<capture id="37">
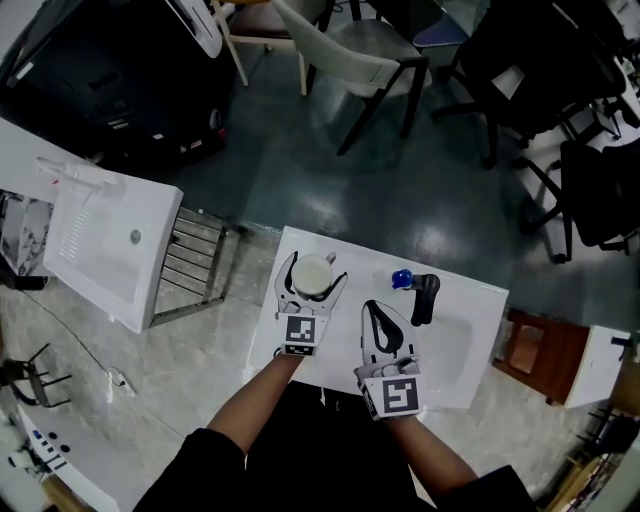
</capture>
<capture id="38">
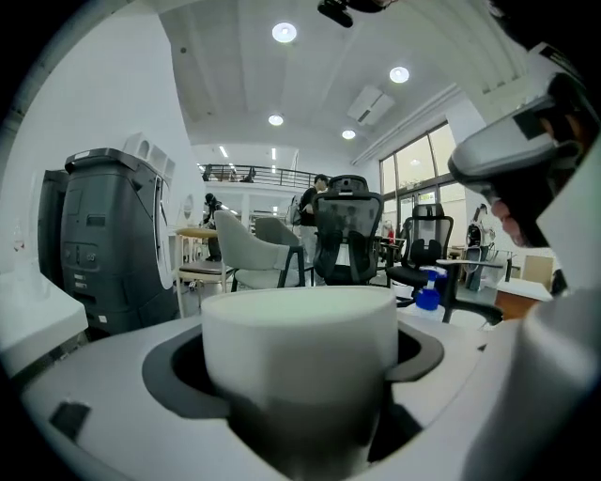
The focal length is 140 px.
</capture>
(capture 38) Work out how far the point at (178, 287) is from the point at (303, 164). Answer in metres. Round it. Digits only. 6.2
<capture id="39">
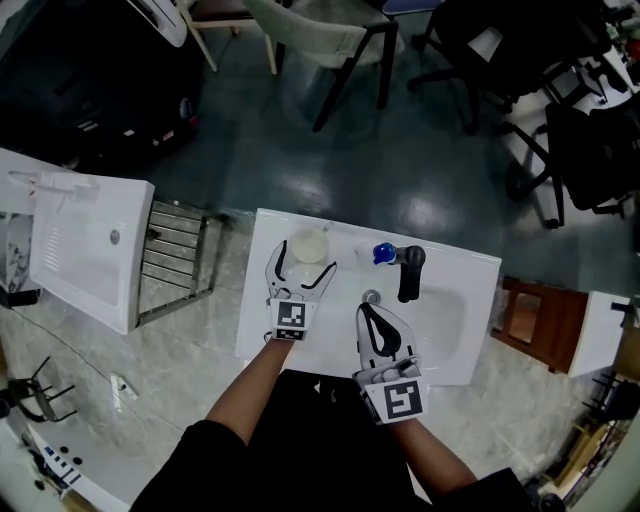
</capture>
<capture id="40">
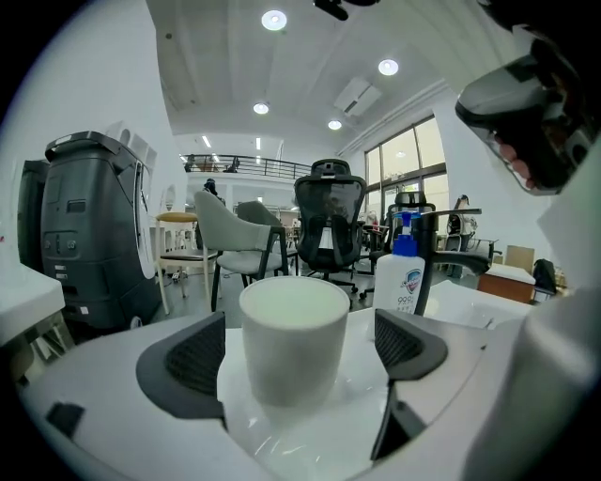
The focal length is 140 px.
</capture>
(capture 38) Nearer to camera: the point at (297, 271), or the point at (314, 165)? point at (297, 271)
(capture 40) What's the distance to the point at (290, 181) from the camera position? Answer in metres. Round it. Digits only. 5.7
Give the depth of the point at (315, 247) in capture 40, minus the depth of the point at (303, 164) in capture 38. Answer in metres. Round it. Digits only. -4.6
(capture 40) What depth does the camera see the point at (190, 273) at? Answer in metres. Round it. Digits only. 1.6
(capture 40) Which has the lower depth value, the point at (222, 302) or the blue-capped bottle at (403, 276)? blue-capped bottle at (403, 276)
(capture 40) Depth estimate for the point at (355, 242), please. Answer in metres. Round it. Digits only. 1.1
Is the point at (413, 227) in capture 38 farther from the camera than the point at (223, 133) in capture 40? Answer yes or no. No
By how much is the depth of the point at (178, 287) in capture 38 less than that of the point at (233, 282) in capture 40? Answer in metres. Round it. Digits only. 0.8
